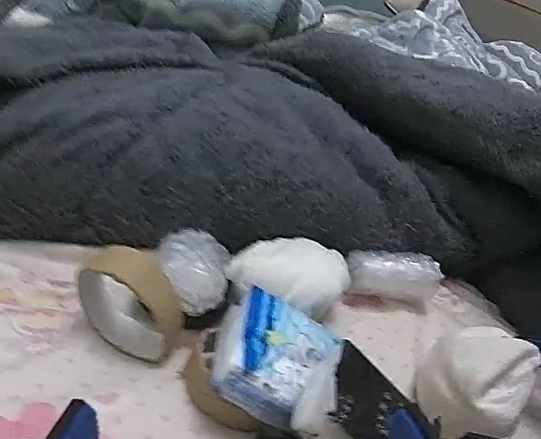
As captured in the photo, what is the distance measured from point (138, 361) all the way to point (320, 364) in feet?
0.284

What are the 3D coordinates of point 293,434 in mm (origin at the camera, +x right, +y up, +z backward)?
(10, -86, -177)

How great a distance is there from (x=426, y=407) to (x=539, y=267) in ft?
0.581

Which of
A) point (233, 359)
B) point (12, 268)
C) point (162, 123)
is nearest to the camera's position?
point (233, 359)

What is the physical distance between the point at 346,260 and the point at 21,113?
0.228 m

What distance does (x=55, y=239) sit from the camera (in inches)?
10.29

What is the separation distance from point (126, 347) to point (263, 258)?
0.085 meters

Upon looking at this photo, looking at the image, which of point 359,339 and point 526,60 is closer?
point 359,339

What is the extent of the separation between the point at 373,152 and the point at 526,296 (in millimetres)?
160

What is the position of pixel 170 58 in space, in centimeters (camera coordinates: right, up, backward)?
(-8.0, 13.5, -37.2)

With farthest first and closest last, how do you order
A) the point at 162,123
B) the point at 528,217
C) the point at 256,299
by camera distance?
the point at 528,217
the point at 162,123
the point at 256,299

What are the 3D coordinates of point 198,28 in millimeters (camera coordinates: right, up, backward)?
(-85, 239, -549)

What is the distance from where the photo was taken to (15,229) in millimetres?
249

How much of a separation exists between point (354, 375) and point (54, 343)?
0.140 m

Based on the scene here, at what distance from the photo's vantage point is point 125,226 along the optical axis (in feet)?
0.879

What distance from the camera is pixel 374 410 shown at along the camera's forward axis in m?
0.176

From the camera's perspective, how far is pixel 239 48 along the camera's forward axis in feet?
1.816

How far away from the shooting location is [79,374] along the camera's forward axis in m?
0.193

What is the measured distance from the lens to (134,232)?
10.63 inches

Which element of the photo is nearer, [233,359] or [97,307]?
[233,359]

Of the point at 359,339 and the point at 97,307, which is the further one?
the point at 359,339

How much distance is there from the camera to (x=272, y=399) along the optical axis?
17.9cm

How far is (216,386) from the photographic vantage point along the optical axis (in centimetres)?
17.9
